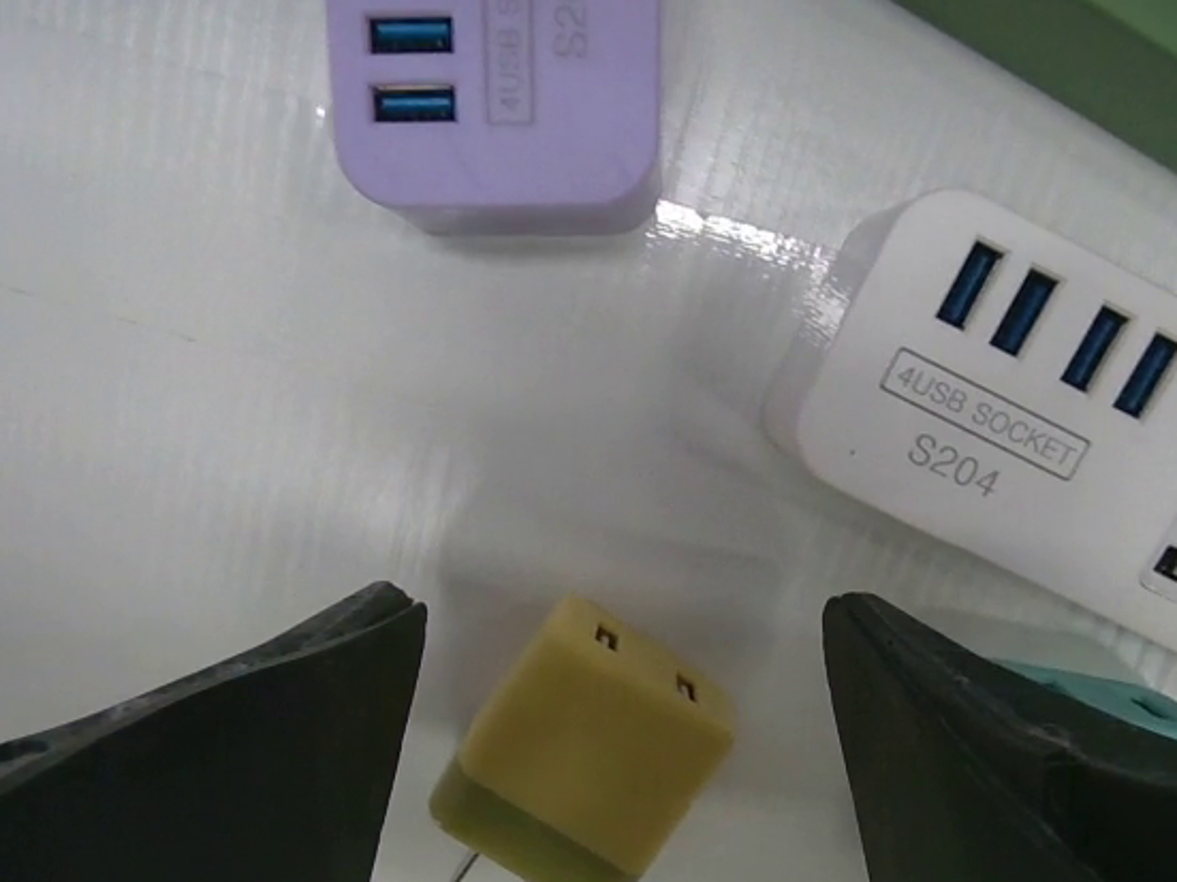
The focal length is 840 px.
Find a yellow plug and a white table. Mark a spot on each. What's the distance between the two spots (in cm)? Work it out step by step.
Yellow plug: at (579, 780), depth ≈ 14.7 cm
White table: at (174, 428), depth ≈ 16.4 cm
Difference in the image plane ≈ 10.3 cm
Depth difference = 16.4 − 14.7 = 1.7 cm
Distance = √(difference in the image plane² + depth difference²) = √(10.3² + 1.7²) = 10.4 cm
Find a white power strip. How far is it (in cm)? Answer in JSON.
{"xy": [1069, 449], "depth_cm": 12.9}
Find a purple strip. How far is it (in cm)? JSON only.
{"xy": [494, 109], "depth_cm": 12.2}
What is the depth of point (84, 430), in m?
0.165
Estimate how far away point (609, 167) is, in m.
0.123
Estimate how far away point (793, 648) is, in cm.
16.9
